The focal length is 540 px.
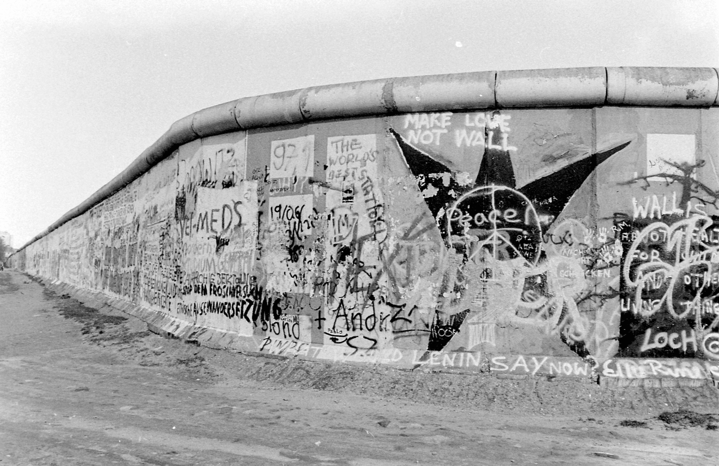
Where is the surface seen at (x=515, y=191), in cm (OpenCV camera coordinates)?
(182, -48, 630)

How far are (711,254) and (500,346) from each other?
100 inches

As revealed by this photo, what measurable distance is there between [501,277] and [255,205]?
3618mm

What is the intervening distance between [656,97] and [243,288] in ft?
19.0

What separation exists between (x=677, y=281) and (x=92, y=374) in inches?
286

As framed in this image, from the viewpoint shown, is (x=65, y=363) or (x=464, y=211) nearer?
(x=464, y=211)

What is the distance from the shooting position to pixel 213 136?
337 inches

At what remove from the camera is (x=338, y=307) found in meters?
6.90

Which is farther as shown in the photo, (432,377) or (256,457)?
(432,377)

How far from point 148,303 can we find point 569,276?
8749 millimetres

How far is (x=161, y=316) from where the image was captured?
32.9 ft

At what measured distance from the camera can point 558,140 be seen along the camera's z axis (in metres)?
6.25

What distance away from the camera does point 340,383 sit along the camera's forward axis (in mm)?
6230

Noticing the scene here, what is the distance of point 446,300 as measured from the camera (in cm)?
638

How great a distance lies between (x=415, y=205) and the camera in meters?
6.59

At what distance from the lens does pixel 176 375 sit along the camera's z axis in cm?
704

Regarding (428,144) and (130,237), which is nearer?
(428,144)

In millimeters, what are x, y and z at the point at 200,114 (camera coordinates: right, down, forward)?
(-2528, -1888, 8562)

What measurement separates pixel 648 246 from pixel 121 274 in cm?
1301

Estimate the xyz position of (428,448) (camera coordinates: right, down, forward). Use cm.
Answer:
(55, 169, 423)

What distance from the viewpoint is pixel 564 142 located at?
6.25 metres

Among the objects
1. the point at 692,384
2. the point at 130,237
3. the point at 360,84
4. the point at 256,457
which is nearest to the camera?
the point at 256,457

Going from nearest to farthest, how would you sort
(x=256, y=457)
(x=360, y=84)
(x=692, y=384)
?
(x=256, y=457) → (x=692, y=384) → (x=360, y=84)
